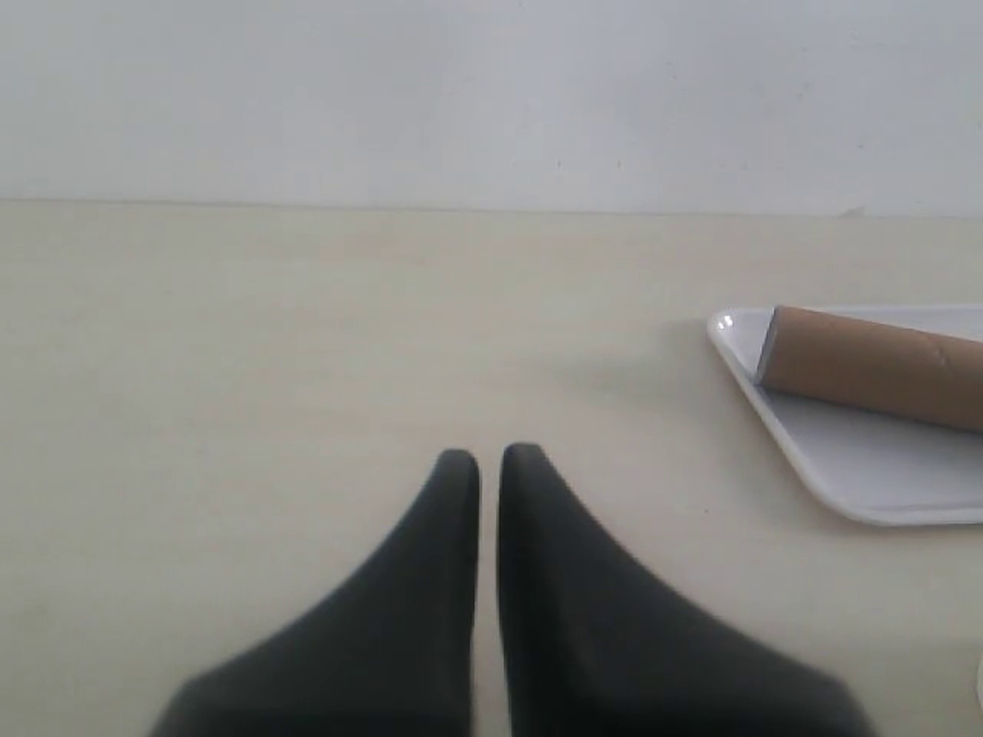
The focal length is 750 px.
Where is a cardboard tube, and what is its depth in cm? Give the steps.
Position in the image: (902, 372)
Edges: (868, 409), (884, 326)
Apparent size = √((884 − 868)² + (409 − 326)²) = 85 px
True size ≈ 4.7 cm
Distance from the camera = focal length × true size / apparent size = 750 × 4.7 / 85 = 41.5 cm
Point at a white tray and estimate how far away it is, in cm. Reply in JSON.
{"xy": [882, 469], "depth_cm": 39.5}
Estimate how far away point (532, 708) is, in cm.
8.2
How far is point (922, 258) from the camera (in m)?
0.619
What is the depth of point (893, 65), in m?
0.624
